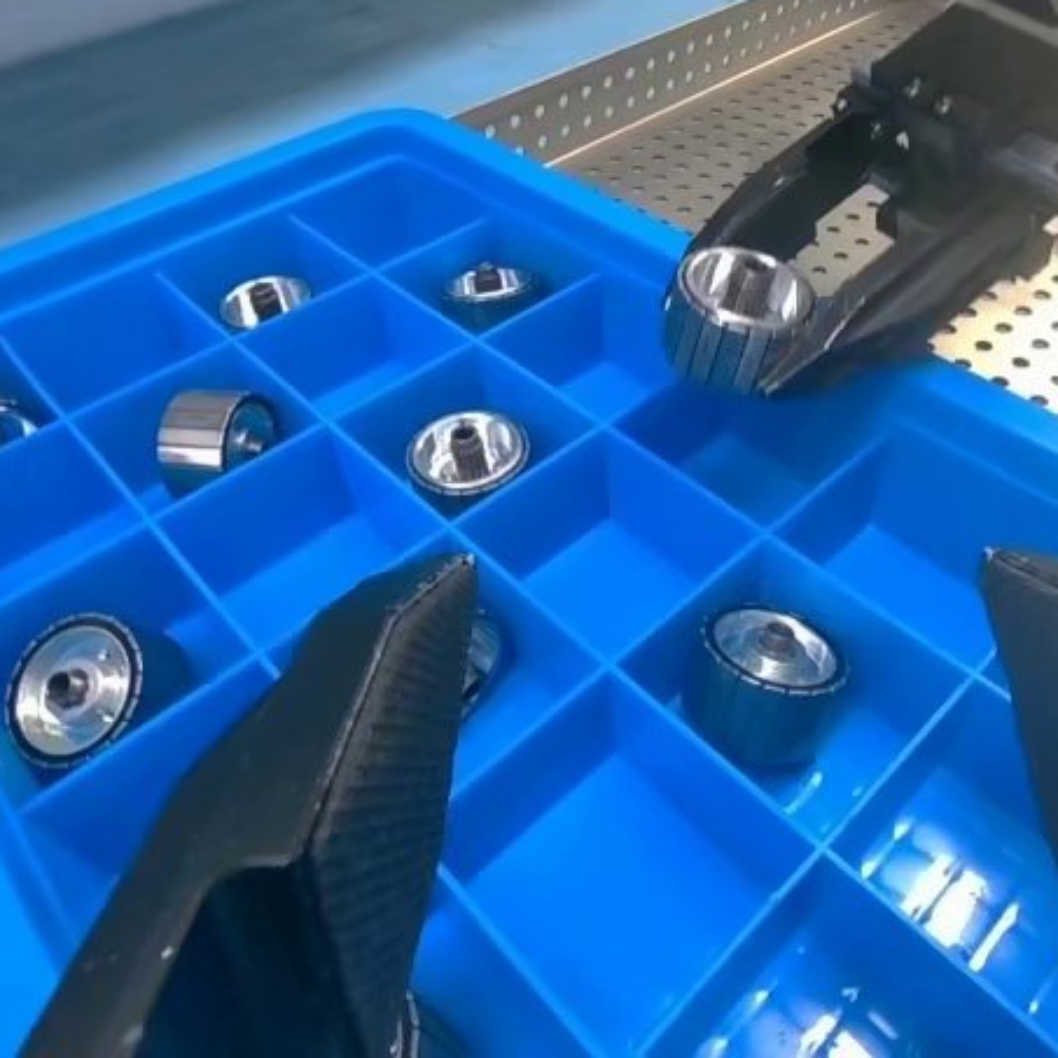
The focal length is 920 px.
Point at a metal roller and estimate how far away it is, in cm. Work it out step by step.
Position in the image: (216, 428)
Edges: (157, 455), (268, 400)
Size in pixels = sqrt((268 - 157)^2 + (455 - 400)^2) = 124 px
True size: about 3.4 cm
Distance = focal length * true size / size in pixels = 920 * 3.4 / 124 = 25.2 cm
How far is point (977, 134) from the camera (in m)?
0.215
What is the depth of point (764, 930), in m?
0.164
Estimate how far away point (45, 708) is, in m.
0.209
